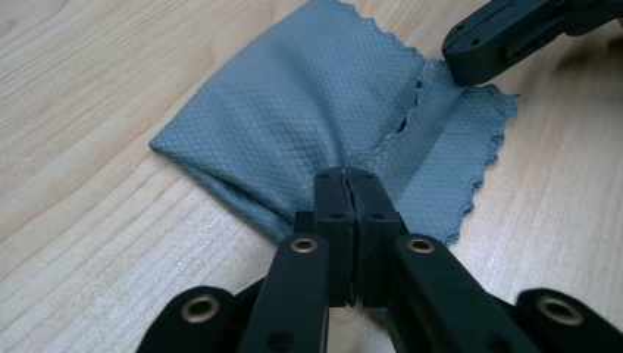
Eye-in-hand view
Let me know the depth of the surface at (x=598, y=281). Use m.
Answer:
0.117 m or so.
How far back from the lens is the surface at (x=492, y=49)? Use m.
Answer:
It's 0.128 m away.
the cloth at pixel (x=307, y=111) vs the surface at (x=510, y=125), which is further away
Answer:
The surface at (x=510, y=125) is the more distant one.
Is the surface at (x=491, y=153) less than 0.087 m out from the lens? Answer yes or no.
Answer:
No
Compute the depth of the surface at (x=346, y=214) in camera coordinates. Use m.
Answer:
Maybe 0.079 m.
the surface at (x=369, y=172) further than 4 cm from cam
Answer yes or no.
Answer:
Yes
